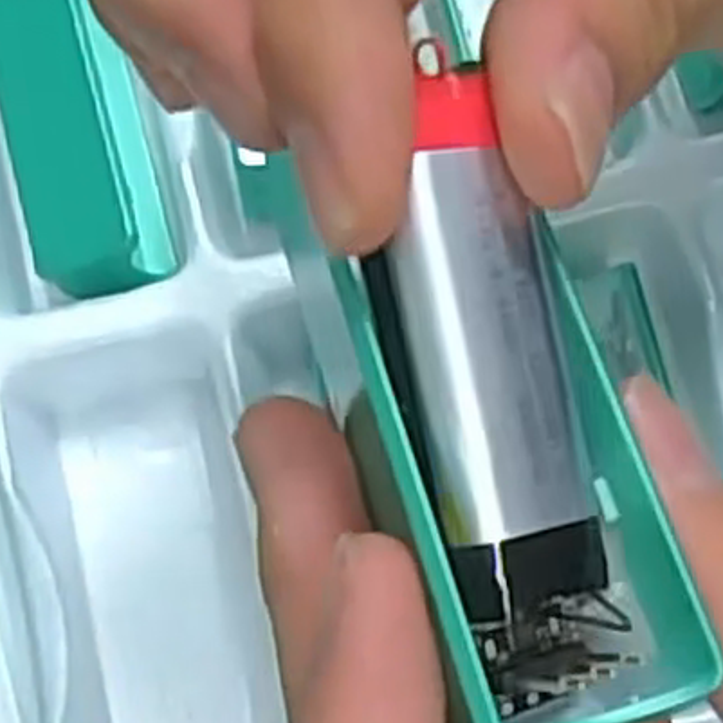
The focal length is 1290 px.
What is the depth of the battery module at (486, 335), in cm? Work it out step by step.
Opposite edges: (414, 49), (567, 701)
True size: about 6.8 cm
Size in pixels = sqrt((567 - 414)^2 + (701 - 49)^2) = 670 px
Distance from the camera = focal length * true size / size in pixels = 1290 * 6.8 / 670 = 13.1 cm
